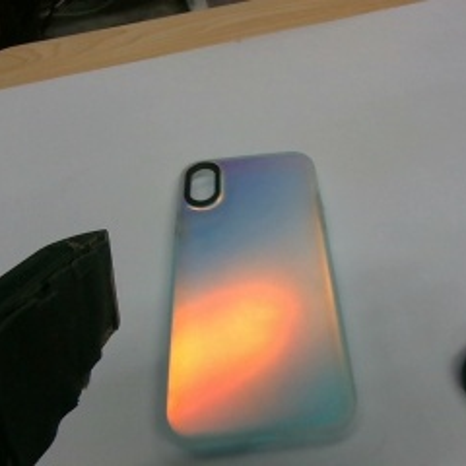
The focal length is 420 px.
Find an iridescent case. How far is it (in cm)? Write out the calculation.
Location: (255, 301)
Edge pixels: (171, 310), (333, 291)
Span in pixels = √((333 - 171)² + (310 - 291)²) = 163 px
Physical span ≈ 7.3 cm
Distance from the camera = focal length · physical span / span in pixels = 420 · 7.3 / 163 = 18.8 cm
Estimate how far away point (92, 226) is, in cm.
22.2
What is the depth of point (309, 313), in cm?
18.5
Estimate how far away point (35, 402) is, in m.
0.064
